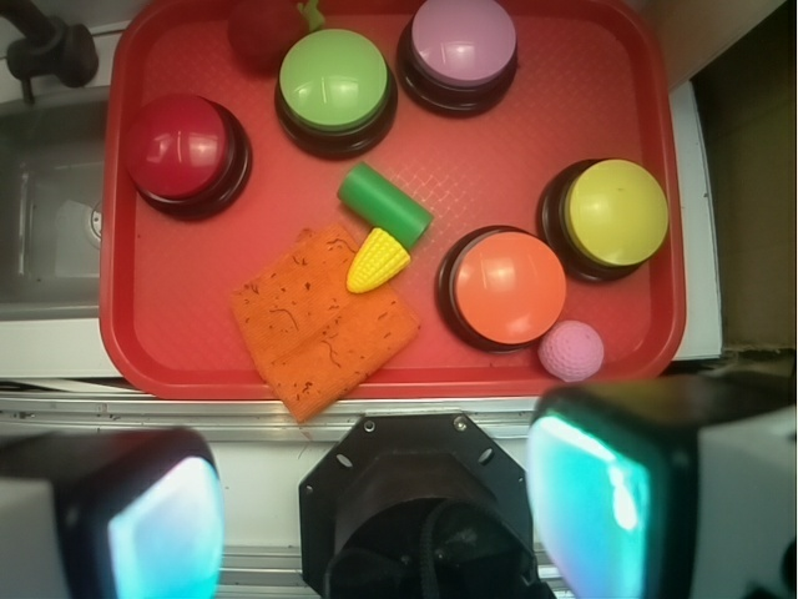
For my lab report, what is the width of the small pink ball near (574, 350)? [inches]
Probably around 1.6 inches.
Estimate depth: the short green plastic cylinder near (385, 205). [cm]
Its depth is about 26.4 centimeters.
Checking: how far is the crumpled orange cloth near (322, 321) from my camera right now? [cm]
Approximately 27.0 centimeters.
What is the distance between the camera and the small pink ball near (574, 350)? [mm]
Depth: 255 millimeters.
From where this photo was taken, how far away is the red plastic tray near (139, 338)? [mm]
Approximately 282 millimeters.
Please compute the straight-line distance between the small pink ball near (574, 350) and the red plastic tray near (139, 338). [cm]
~29.2 centimeters
